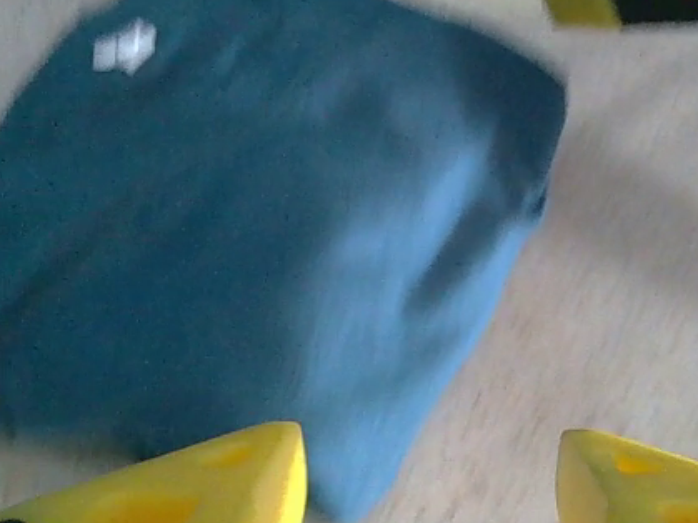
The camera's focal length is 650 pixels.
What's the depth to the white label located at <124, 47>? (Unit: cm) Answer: 21.6cm
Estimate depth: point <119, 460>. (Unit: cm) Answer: 20.3cm
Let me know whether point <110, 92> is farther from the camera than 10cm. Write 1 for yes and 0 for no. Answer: 1
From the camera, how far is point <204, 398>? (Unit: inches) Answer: 6.5in
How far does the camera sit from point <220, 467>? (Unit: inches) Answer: 3.2in
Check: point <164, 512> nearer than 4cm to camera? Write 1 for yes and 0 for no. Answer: 0
